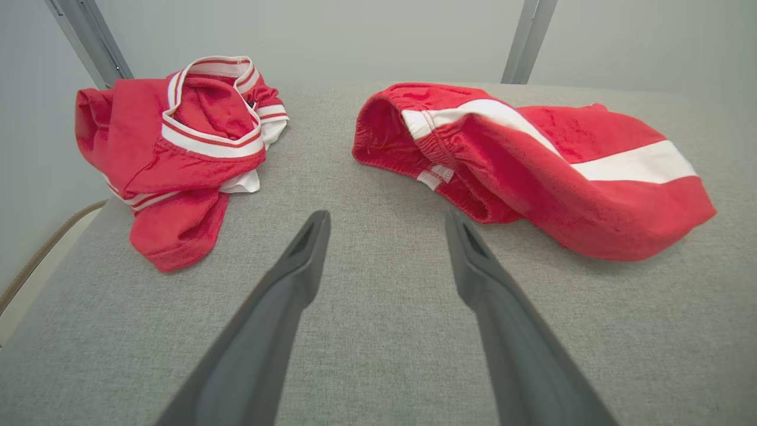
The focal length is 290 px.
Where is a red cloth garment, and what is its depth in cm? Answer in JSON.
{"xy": [177, 132], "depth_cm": 23.6}
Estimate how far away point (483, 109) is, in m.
0.184
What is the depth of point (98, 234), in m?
0.252
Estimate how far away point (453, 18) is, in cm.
65.3
